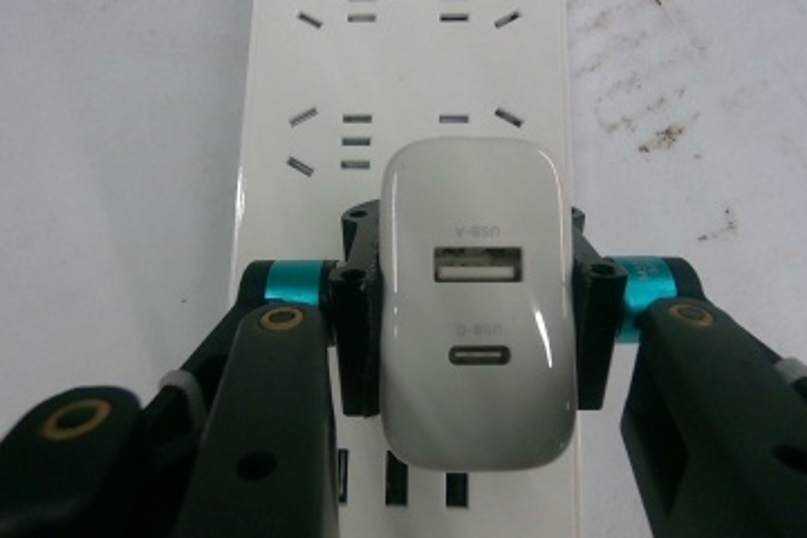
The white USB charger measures 3 centimeters across.
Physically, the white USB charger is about 6 centimeters in length.
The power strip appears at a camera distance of 13 centimeters.
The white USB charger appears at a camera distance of 9 centimeters.
